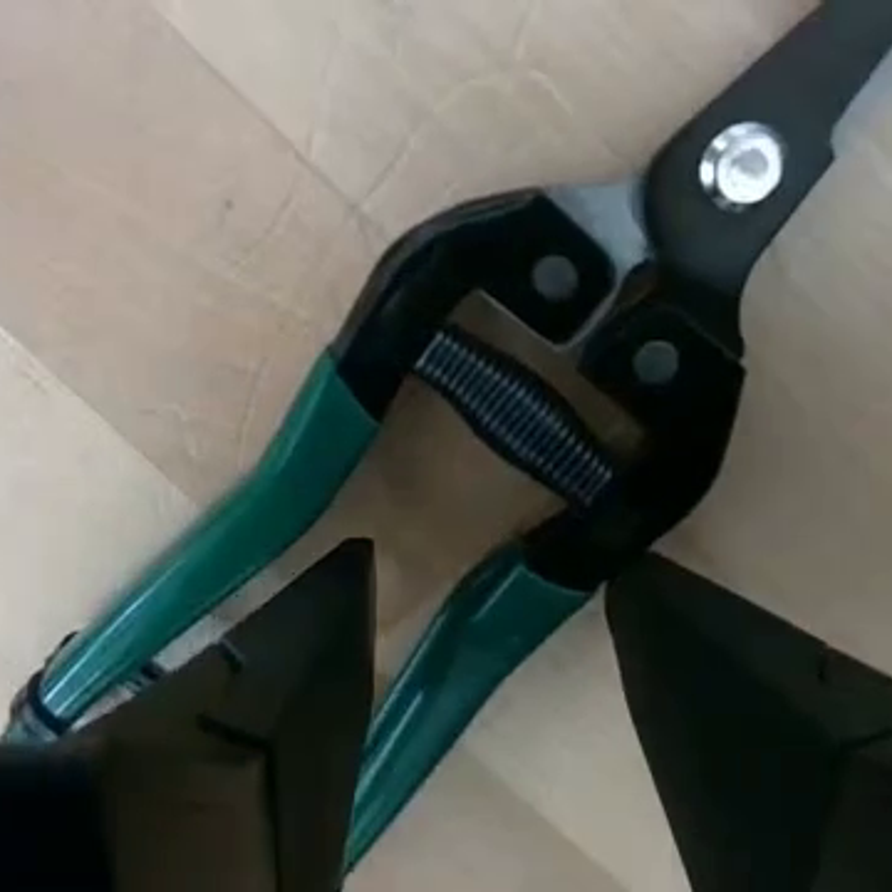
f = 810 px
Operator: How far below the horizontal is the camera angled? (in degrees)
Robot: 69 degrees
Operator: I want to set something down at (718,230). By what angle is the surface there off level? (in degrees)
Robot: 10 degrees
